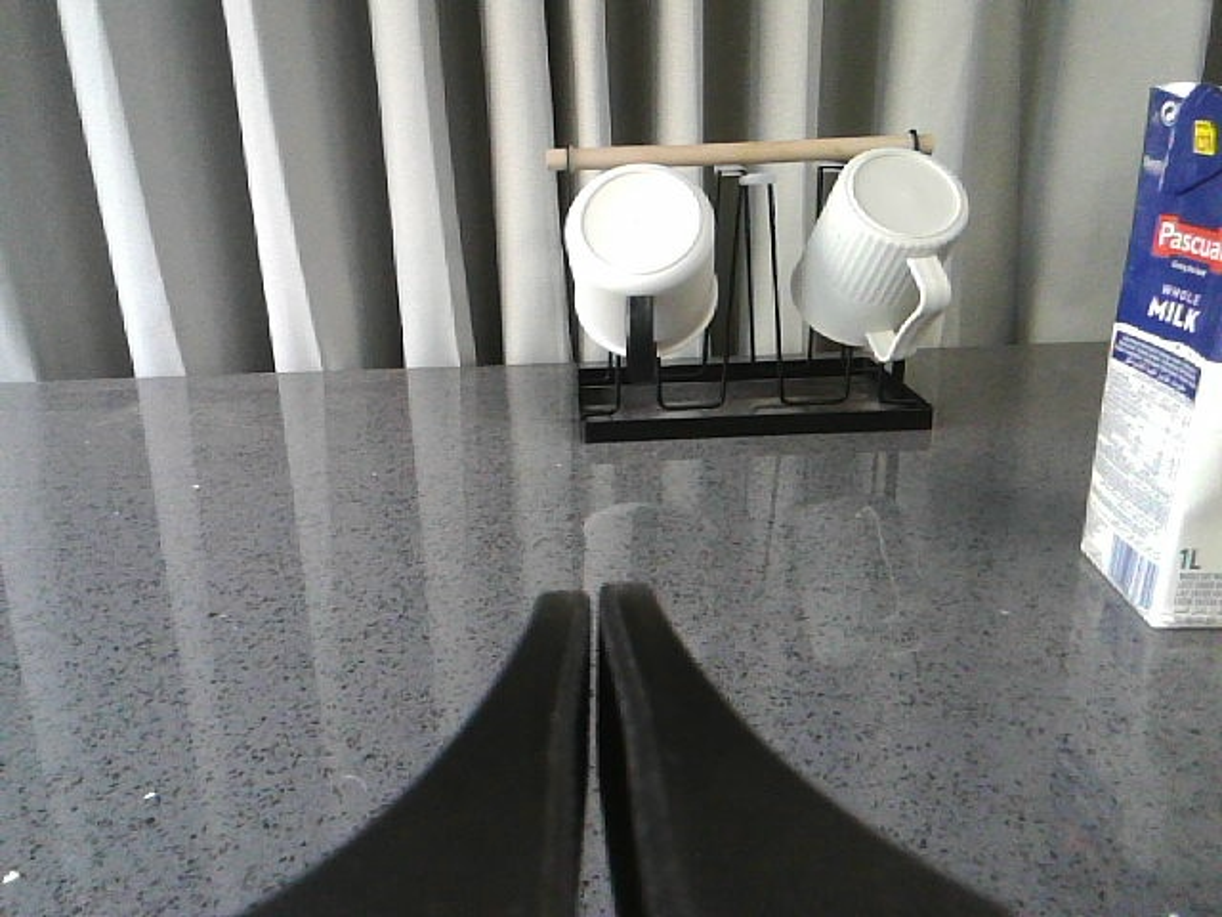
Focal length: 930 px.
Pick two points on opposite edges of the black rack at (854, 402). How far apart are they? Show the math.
Actual span ≈ 16.4 cm
Opposite edges: (743, 170), (753, 435)
Span in pixels = √((753 - 743)² + (435 - 170)²) = 265 px
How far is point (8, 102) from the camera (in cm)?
72.4
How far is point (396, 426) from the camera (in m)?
0.637
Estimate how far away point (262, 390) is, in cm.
72.3
